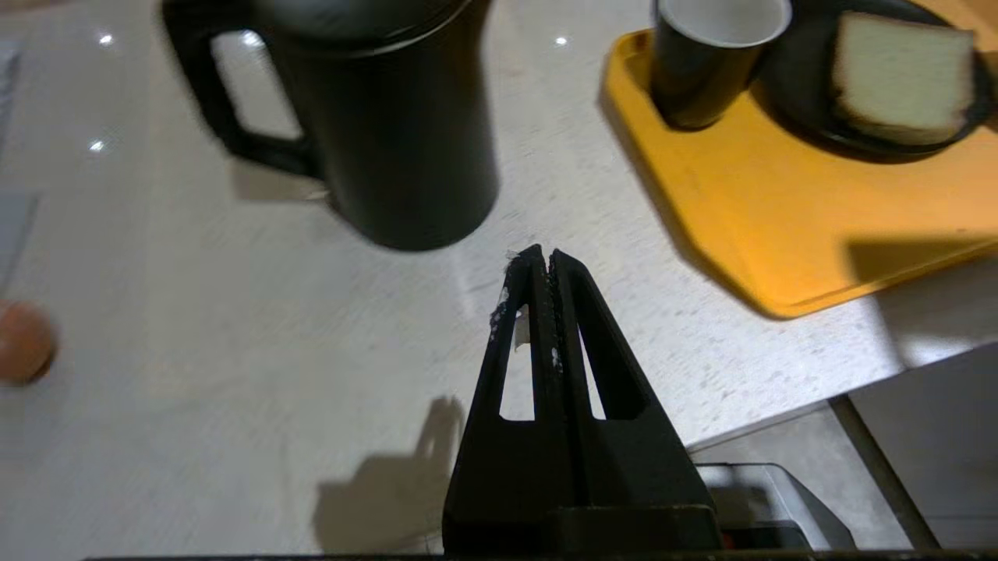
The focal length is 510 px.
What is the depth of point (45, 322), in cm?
33.7
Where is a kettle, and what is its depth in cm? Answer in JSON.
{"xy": [391, 116], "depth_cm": 26.6}
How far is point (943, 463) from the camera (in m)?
0.886
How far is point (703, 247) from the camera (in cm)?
36.7
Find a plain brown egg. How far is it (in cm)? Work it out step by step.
Position in the image: (23, 340)
Edges: (28, 302), (28, 382)
Size in the image = 382 − 302 = 80 px
Real size ≈ 5.4 cm
Depth = focal length × real size / size in the image = 510 × 5.4 / 80 = 34.4 cm
